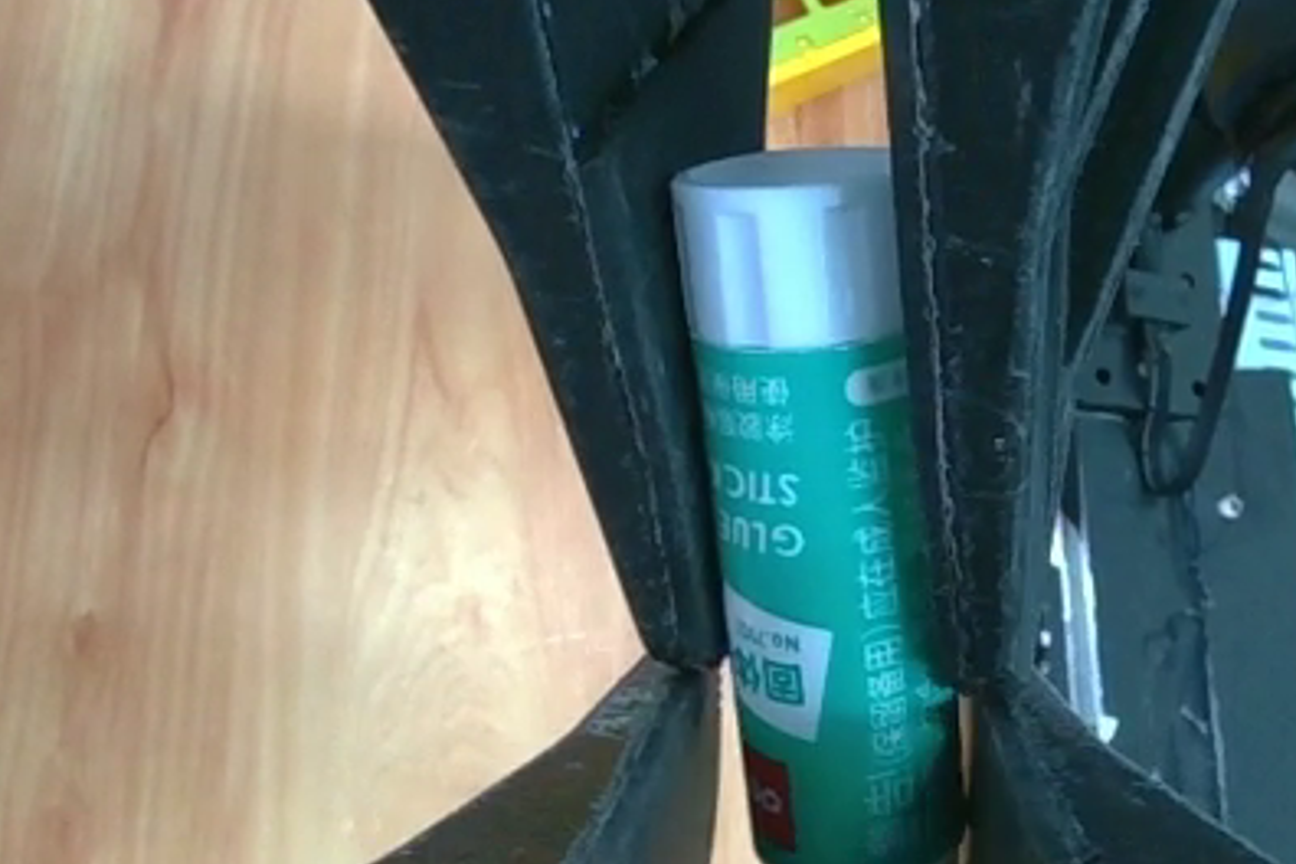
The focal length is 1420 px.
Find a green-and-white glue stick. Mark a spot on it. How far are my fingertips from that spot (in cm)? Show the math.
Where the fingertips would meet: at (833, 658), depth ~ 14.9 cm
Green-and-white glue stick: at (787, 217), depth ~ 9.9 cm
Ahead = object depth - fingertip depth = 9.9 - 14.9 = -5.0 cm
Right of the fingertips ~ -0.3 cm
Down from the fingertips ~ -3.7 cm
Distance = sqrt(ahead**2 + right**2 + down**2) = sqrt((-5.0)**2 + (-0.3)**2 + (-3.7)**2) = 6.2 cm
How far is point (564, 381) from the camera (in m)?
0.11
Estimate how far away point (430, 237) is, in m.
0.39
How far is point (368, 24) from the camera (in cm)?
40.0
